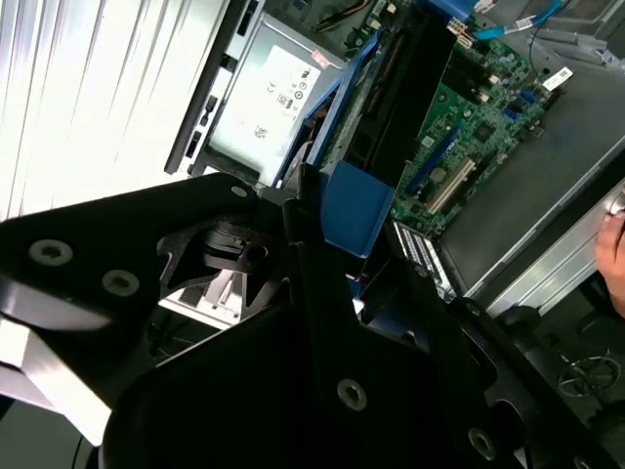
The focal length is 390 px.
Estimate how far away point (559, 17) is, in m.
0.359
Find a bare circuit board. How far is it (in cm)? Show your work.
Location: (491, 102)
Edge pixels: (437, 235), (514, 51)
Apparent size = sqrt((514 - 437)^2 + (235 - 51)^2) = 199 px
Physical size ≈ 24.6 cm
Depth = focal length * physical size / apparent size = 390 * 24.6 / 199 = 48.2 cm
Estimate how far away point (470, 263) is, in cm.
45.3
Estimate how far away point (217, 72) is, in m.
0.303
